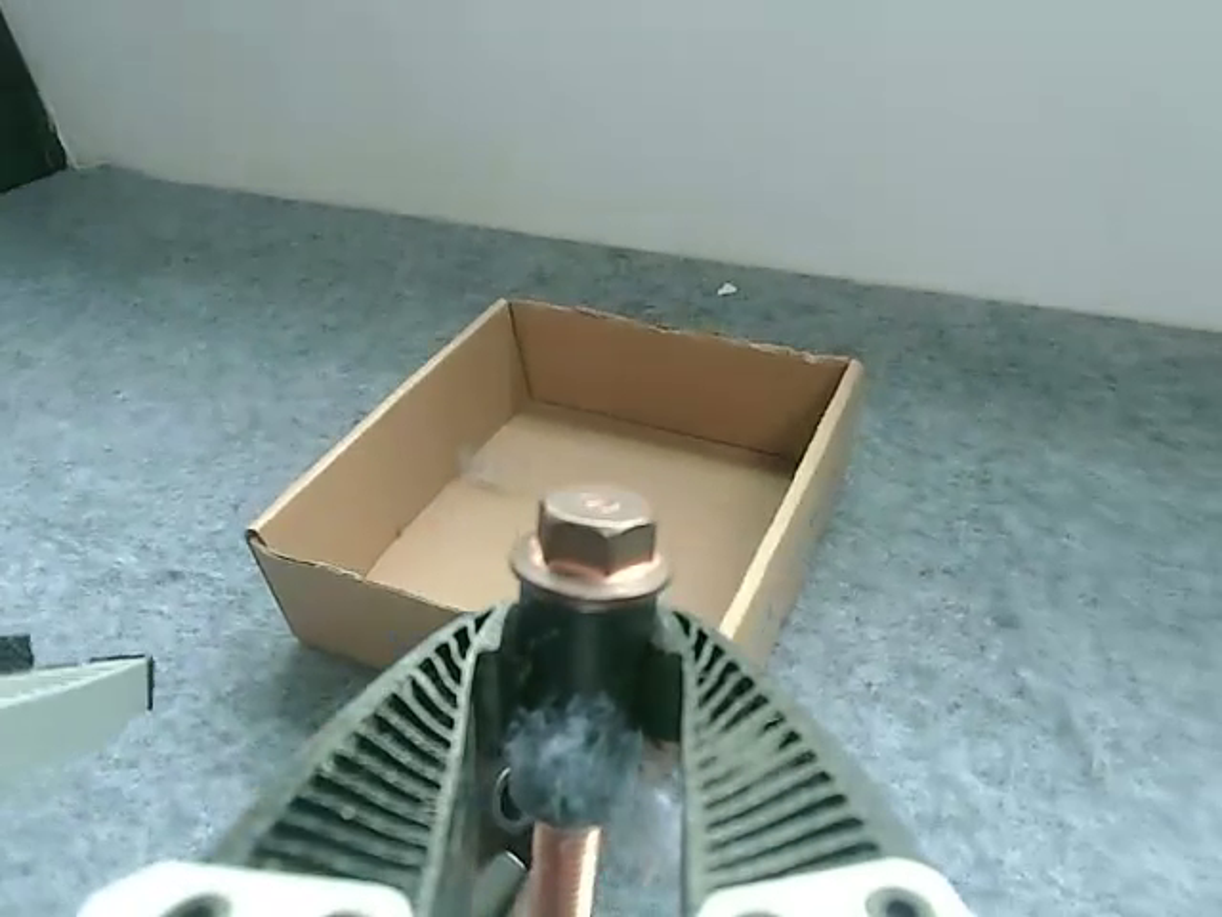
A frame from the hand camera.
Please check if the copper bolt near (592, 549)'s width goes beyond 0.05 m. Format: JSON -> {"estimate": false}
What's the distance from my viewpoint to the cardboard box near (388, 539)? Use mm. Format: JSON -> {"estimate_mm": 319}
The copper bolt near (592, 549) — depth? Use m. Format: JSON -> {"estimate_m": 0.106}
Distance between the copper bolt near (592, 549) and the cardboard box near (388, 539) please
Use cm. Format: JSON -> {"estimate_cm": 23.0}
